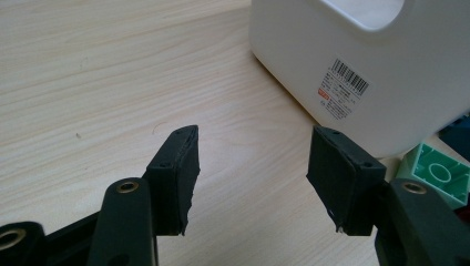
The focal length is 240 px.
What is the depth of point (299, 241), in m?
0.14
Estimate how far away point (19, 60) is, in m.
0.21
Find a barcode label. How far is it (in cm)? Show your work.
Pixel: (339, 69)
Opposite edges: (333, 65), (365, 90)
Size in pixels = √((365 − 333)² + (90 − 65)²) = 41 px
True size ≈ 2.4 cm
Distance = focal length × true size / size in pixels = 240 × 2.4 / 41 = 14.0 cm
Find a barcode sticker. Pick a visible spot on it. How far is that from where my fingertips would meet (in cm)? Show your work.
Where the fingertips would meet: at (255, 149), depth ≈ 11.4 cm
Barcode sticker: at (343, 88), depth ≈ 14.5 cm
Forward = object depth − fingertip depth = 14.5 − 11.4 = 3.1 cm
Right of the fingertips ≈ 5.6 cm
Down from the fingertips ≈ -3.5 cm
Straight-line distance = √(forward² + right² + down²) = √(3.1² + 5.6² + (-3.5)²) = 7.3 cm
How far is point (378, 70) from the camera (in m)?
0.12
